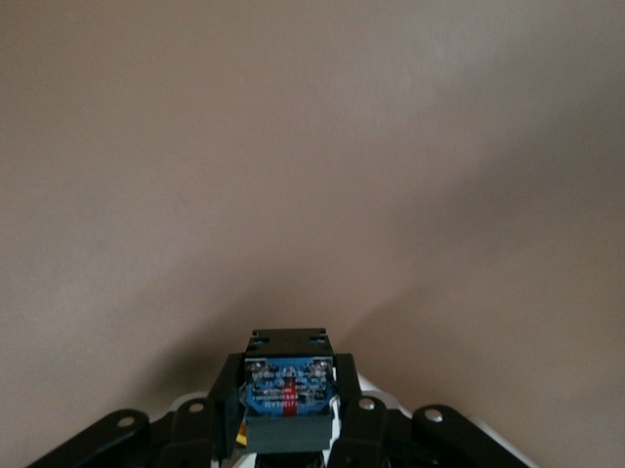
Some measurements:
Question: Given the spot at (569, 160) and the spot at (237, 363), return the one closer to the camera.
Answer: spot at (237, 363)

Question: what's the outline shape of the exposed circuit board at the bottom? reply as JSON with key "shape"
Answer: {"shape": "rectangular"}

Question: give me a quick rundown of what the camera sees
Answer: The view is mostly a plain, beige-brown surface with soft shadows across it. At the bottom edge is the gripper hardware, with black arms on both sides and exposed electronics in the middle. No separate objects are plain to see on the surface.

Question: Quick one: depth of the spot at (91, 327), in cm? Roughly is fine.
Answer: 35

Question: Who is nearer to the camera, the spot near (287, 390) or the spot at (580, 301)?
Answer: spot near (287, 390)

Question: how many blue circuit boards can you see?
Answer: There is one blue circuit board in view.

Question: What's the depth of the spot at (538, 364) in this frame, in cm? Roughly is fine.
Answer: 35

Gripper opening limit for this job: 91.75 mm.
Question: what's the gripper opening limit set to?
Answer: The gripper opening limit is set to 91.75 mm.

